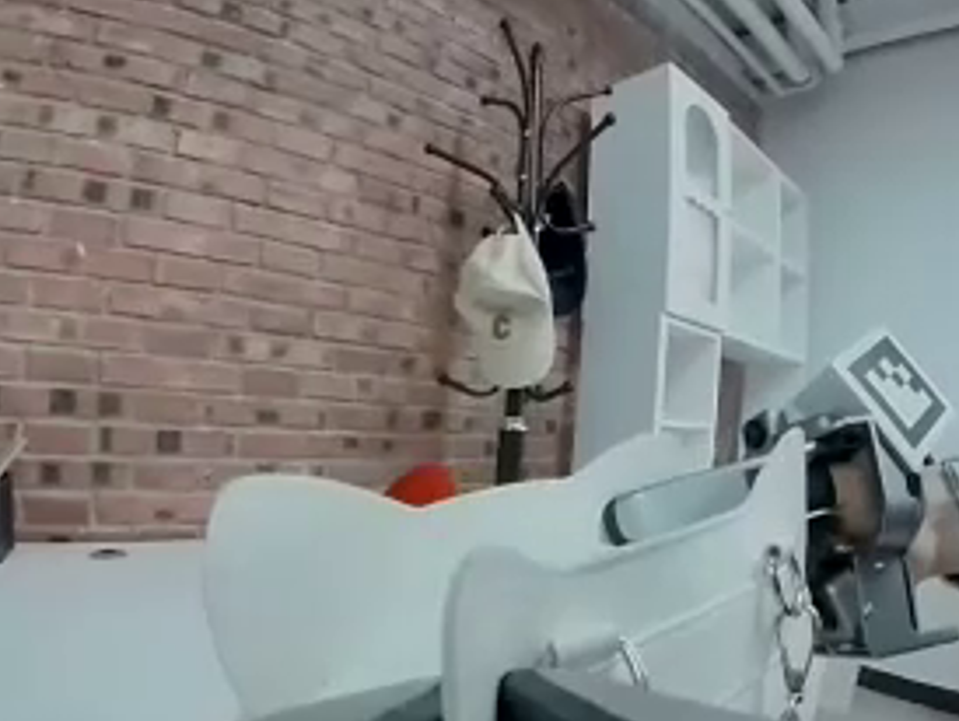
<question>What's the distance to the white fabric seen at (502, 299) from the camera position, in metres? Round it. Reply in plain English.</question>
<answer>Looking through the camera, the white fabric seen at (502, 299) is about 0.88 m away.</answer>
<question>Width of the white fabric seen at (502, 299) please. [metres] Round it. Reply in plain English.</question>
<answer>The true width of the white fabric seen at (502, 299) is 0.16 m.</answer>
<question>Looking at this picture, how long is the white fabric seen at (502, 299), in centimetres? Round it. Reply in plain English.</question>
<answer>The real-world length of the white fabric seen at (502, 299) comes to approximately 26 cm.</answer>
